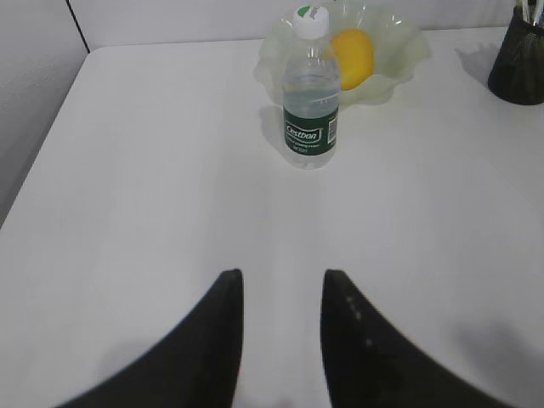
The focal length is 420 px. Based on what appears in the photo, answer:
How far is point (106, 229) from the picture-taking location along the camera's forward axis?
43.4 centimetres

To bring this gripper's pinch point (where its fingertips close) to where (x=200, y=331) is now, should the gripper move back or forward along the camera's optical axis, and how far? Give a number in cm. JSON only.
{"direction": "back", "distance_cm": 3.6}

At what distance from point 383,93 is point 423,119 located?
0.060 m

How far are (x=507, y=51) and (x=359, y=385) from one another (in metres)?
0.550

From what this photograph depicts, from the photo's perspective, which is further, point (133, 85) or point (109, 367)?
point (133, 85)

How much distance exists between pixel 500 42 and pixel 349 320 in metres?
0.672

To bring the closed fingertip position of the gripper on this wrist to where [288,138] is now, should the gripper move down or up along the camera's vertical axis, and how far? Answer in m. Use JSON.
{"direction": "up", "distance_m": 0.087}

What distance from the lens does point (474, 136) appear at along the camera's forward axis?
0.498 meters

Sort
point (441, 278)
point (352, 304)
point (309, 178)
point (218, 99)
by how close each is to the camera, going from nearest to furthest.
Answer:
point (352, 304) < point (441, 278) < point (309, 178) < point (218, 99)

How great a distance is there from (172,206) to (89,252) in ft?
0.298

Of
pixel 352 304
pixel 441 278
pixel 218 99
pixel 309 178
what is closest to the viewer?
pixel 352 304

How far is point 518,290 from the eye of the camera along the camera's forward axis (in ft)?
1.213

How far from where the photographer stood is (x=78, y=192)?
0.468 m

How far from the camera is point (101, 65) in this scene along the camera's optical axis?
0.637 meters

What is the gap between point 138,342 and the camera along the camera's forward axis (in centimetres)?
35.3

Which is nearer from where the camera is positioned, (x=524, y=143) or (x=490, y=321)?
(x=490, y=321)

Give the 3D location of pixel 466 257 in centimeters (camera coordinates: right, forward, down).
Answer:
(18.1, 39.3, 6.5)

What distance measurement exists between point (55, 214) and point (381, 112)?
15.74 inches

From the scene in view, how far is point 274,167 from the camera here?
0.480m

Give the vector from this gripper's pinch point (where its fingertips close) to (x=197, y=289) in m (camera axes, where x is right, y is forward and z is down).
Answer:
(-0.070, 0.263, 0.061)

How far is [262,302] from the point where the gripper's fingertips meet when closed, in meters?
0.261

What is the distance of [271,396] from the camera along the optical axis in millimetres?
322

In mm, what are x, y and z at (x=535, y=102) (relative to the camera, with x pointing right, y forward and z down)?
(328, 526, -107)

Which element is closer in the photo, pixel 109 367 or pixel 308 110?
pixel 109 367

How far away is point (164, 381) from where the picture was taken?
2.63 inches

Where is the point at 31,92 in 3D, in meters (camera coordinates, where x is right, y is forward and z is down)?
(-0.330, 0.580, -0.133)

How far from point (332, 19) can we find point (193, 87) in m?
0.222
